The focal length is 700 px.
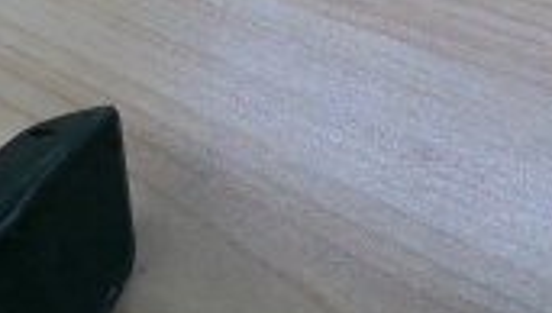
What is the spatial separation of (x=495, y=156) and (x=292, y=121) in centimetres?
3.2

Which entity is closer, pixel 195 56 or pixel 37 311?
pixel 37 311

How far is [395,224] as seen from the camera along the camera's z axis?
102 millimetres

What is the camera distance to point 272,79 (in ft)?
0.373

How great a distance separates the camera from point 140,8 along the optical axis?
12.3cm

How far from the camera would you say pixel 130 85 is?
11.7 cm

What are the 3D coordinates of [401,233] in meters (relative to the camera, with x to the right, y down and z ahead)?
(0.018, 0.011, 0.101)

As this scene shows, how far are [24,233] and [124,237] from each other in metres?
0.030

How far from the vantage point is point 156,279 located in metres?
0.103

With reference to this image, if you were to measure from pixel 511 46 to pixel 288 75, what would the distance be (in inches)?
1.45

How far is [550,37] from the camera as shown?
0.111 m

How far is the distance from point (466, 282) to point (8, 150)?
6.1 cm

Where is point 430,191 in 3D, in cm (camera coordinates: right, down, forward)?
(2.3, 0.5, 10.3)

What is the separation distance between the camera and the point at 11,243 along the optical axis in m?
0.069

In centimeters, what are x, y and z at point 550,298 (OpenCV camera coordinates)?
(3.8, 2.0, 9.5)

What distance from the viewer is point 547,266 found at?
9.6 cm

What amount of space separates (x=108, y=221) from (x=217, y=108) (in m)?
0.032

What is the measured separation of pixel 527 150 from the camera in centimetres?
10.3

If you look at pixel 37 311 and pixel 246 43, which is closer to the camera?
pixel 37 311
